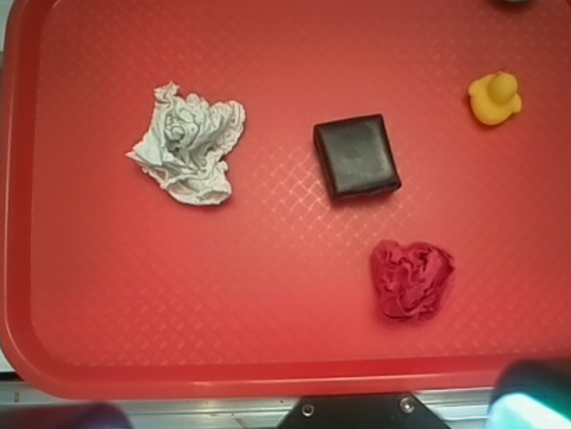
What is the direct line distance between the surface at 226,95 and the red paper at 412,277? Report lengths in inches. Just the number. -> 6.3
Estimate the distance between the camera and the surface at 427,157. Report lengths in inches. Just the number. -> 11.3
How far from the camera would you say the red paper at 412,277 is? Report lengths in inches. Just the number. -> 10.1
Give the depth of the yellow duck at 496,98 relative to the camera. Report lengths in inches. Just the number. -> 10.9
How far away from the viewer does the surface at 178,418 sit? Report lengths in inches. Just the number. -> 10.4
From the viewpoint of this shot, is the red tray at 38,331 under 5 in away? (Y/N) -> N
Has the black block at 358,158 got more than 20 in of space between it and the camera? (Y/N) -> N
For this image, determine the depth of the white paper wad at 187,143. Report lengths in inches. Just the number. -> 10.9
